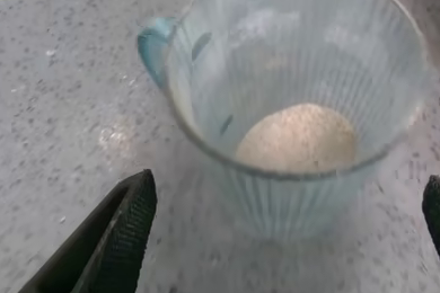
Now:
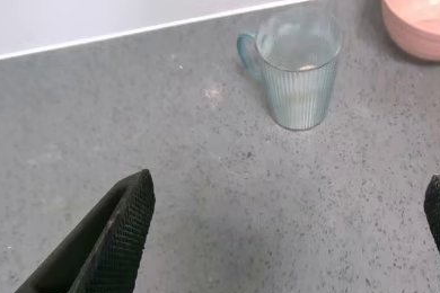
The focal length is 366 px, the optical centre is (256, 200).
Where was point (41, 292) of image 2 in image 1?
on the gripper
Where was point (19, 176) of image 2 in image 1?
out of view
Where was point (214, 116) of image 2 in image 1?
hidden
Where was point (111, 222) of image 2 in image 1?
on the gripper
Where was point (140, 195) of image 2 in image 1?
on the gripper
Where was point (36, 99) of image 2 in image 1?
out of view
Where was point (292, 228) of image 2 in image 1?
out of view
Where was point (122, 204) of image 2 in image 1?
on the gripper
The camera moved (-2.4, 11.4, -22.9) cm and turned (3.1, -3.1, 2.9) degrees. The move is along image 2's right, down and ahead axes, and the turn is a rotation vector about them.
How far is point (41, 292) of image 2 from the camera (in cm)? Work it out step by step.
In image 1: it moves with the camera, so can't triangulate
Depth ≈ 7.6 cm
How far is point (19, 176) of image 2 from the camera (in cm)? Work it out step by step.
In image 1: out of view, so can't triangulate
Depth ≈ 44.6 cm
